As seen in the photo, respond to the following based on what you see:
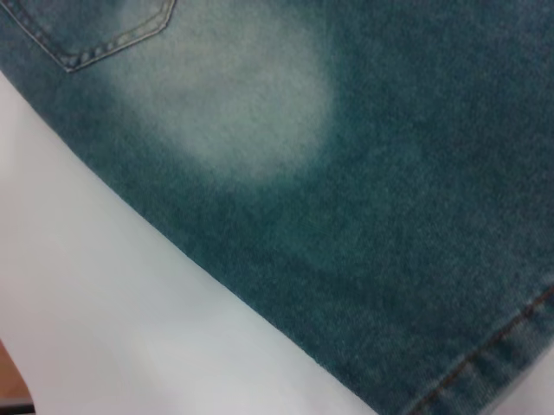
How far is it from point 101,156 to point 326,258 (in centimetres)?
13.8

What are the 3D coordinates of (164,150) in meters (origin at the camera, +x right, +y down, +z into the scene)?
(-0.060, -0.030, 0.267)

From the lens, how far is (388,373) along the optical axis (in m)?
0.199

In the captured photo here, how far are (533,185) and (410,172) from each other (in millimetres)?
46

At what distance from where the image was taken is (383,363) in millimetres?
201

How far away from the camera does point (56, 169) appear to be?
293mm

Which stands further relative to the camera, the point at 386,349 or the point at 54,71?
the point at 54,71

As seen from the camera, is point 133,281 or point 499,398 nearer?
point 499,398

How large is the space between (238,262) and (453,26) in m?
0.139

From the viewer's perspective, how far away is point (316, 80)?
246mm

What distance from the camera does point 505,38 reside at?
218mm

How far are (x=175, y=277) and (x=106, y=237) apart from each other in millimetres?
48

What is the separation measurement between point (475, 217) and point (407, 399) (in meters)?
0.073

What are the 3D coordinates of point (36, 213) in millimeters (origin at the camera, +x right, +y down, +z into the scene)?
(-135, 3, 290)

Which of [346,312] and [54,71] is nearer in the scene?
[346,312]

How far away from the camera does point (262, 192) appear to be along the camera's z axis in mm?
240

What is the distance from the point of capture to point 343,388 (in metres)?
0.205

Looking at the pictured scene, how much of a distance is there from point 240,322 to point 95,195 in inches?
4.32

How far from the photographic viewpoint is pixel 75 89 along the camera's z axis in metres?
0.299

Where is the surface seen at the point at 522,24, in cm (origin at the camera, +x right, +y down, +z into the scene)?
(9.8, -7.5, 21.6)

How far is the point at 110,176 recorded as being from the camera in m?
0.275
